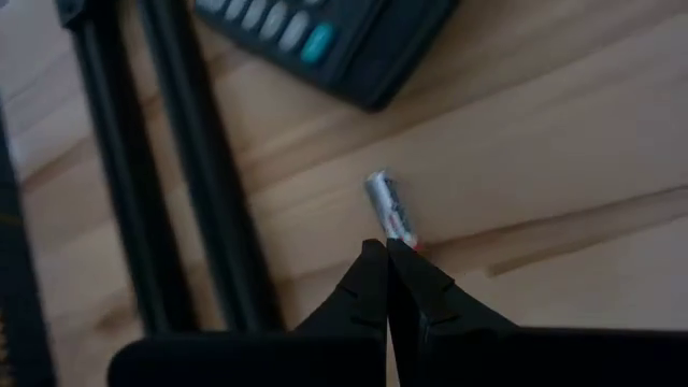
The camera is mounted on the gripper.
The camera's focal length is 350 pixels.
As far as I can tell, the stray battery at (388, 208) is 6.0 inches from the camera.
The range from the camera to the surface at (152, 301) is 7.2 inches.
From where the picture was taken, the surface at (539, 188) is about 5.5 inches away.
The camera is separated from the surface at (113, 83) by 7.9 inches.
The depth of the surface at (63, 203) is 9.2 inches.
Along the camera's viewing axis, the surface at (443, 146) is 6.0 inches out.
